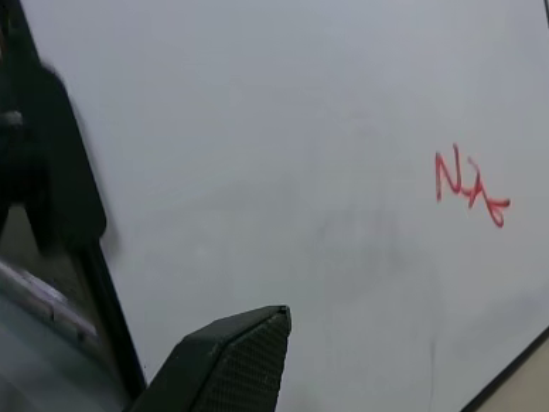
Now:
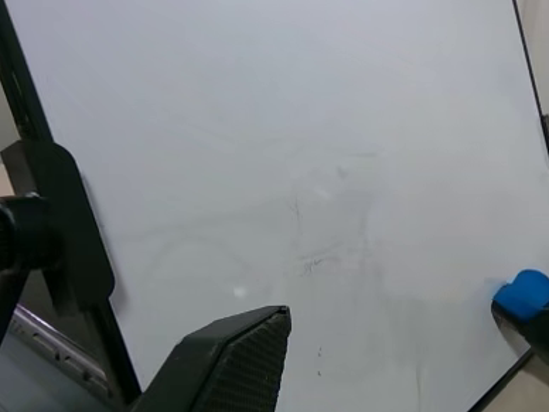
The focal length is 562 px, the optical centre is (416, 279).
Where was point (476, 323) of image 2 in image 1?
[493, 297]
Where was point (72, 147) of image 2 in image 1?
[61, 72]
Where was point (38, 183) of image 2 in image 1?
[21, 106]
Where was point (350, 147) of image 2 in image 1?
[365, 101]
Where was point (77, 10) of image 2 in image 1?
out of view
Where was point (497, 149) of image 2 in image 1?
[517, 118]
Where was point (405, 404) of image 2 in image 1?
[418, 377]
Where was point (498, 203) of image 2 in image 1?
[518, 174]
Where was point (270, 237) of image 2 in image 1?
[279, 188]
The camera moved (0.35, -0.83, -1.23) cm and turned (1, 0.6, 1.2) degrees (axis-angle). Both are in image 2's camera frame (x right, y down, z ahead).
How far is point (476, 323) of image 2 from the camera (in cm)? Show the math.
Match in image 1: (493, 297)
Lens distortion: small
With the camera's turn undone = (493, 297) rotated by (-1, -0.6, -1.2) degrees = (488, 305)
Shift in y = 305 − 323 = -18 px
Pixels from centre = 305 − 279 = 26 px
Depth = (focal length × move down − pixels from centre × move ahead) / shift = (562 × (-0.83) − 26 × (-1.23)) / (-18) = (-466.46 − (-31.98)) / (-18) = -434.48 / (-18) = 24.1 cm
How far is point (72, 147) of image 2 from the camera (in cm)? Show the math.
Match in image 1: (61, 72)
Lens distortion: too large to triangulate
Depth ≈ 11.7 cm
